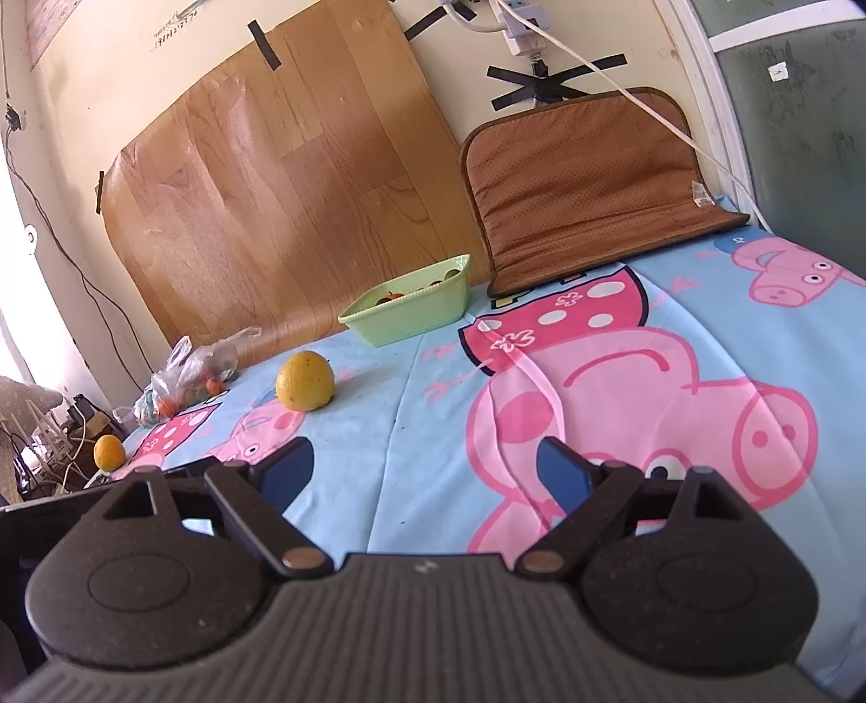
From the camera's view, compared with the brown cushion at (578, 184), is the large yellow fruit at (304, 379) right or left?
left
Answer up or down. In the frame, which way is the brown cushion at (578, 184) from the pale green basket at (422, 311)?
up
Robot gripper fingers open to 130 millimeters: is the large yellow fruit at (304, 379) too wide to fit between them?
no
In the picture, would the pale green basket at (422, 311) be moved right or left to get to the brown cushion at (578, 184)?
right
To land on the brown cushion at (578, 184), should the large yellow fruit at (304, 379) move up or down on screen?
up
